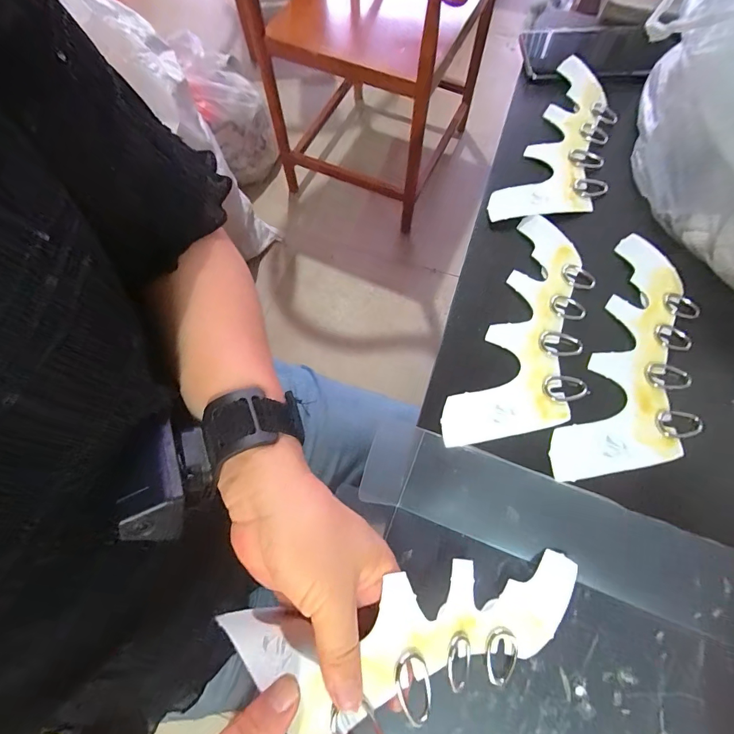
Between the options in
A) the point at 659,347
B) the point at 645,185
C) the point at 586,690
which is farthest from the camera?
the point at 645,185

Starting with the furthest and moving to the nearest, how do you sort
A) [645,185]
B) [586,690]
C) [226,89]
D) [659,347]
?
[226,89] > [645,185] > [659,347] > [586,690]

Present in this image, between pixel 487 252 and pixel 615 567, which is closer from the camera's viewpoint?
pixel 615 567

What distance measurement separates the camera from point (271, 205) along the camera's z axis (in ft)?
4.271

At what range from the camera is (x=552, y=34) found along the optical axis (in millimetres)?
442

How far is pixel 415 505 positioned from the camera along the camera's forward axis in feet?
0.885

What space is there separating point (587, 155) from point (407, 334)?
0.744 meters

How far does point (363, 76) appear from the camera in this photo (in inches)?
34.09

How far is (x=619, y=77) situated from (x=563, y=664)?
0.544 metres

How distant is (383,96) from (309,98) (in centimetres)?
32.5

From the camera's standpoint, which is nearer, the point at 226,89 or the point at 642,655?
the point at 642,655

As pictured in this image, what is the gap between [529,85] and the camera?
0.421 meters

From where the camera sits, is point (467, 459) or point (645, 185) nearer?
point (467, 459)

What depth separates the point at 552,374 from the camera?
29.7 cm

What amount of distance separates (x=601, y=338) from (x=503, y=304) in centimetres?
7.9

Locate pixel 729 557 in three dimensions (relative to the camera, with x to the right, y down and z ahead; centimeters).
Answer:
(23.0, 12.1, 24.8)

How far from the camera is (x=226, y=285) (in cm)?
25.1

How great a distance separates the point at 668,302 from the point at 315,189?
1.120m

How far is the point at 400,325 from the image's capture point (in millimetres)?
1129

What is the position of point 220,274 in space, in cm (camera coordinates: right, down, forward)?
(-9.4, -5.9, 25.2)

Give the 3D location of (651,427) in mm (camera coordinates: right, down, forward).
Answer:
(205, 44, 282)

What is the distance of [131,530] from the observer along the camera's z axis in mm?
187

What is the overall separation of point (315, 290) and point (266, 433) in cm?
101.9
